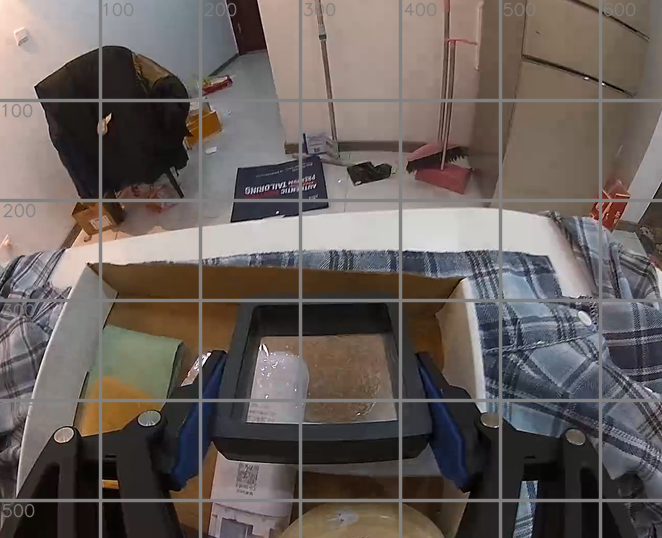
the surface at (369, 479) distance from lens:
12.8 centimetres
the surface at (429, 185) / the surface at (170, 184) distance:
131.2 centimetres
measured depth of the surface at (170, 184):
149.7 centimetres
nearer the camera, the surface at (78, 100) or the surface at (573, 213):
the surface at (78, 100)
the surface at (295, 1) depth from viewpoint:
95.9 centimetres
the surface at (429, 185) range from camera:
135.4 centimetres
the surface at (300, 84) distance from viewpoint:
128.5 centimetres
